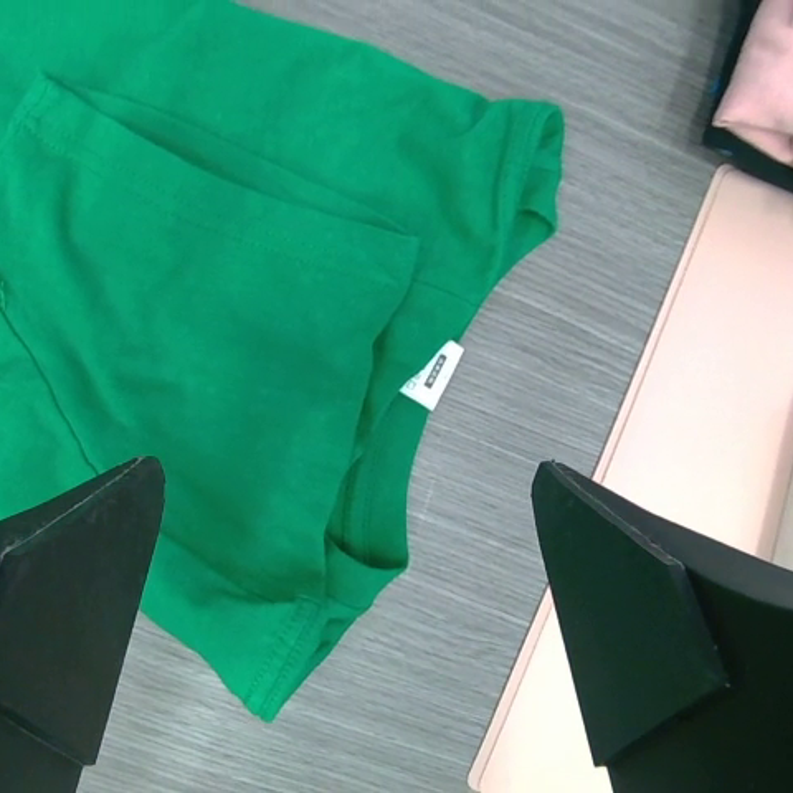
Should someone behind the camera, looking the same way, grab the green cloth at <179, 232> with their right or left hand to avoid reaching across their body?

Left.

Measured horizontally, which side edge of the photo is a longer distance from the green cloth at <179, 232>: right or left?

Right.

